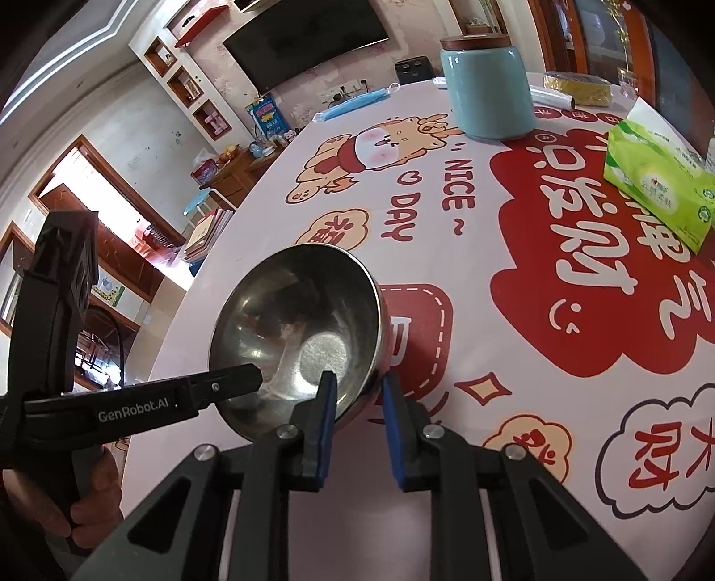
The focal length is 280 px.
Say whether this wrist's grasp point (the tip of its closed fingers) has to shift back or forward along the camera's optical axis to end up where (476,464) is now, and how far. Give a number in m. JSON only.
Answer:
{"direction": "back", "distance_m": 0.064}

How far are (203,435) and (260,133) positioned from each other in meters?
2.411

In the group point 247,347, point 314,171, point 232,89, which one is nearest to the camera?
point 247,347

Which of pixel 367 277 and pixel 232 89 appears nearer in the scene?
pixel 367 277

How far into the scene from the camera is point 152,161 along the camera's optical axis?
2232 millimetres

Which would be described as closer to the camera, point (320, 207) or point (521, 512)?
point (521, 512)

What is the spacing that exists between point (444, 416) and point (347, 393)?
60 millimetres

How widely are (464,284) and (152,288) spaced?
350.9 cm

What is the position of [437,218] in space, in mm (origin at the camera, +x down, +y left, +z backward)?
(-82, -72, -234)

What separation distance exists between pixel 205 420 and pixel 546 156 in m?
0.461

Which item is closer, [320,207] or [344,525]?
[344,525]

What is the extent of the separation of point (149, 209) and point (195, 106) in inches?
55.08

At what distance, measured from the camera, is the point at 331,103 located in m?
1.570

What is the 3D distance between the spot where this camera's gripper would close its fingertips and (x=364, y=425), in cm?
5.6

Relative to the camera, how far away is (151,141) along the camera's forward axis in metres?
2.132

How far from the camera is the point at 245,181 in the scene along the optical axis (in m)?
1.949

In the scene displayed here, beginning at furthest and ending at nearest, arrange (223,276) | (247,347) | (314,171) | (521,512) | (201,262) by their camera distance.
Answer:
(201,262) → (314,171) → (223,276) → (247,347) → (521,512)

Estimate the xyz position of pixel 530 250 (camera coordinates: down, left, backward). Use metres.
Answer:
(-0.044, -0.132, -0.178)

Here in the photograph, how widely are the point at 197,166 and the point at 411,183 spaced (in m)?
2.387

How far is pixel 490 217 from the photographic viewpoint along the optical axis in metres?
0.209

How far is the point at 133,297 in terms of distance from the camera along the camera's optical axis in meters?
2.260

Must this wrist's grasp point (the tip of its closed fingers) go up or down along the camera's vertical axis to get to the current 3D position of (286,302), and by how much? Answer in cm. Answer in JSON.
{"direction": "up", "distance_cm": 4.0}

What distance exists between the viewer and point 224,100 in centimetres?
160.5

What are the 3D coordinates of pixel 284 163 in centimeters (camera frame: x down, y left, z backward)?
(-29.1, 14.9, -48.3)

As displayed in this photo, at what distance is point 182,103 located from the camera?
1.564 metres

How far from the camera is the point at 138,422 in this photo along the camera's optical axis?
0.072 m

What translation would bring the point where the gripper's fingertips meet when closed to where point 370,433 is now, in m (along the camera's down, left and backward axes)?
(0.044, -0.006, -0.034)
